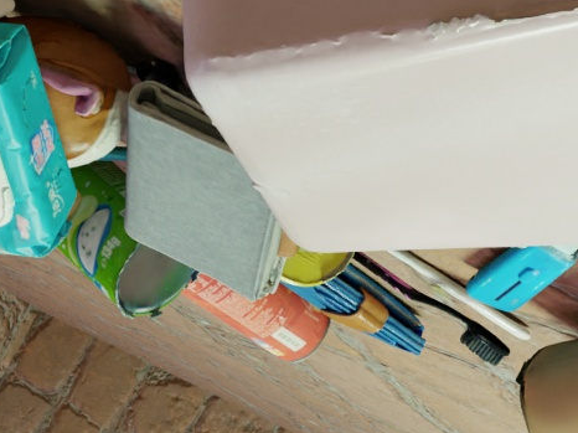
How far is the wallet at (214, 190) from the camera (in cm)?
62.4
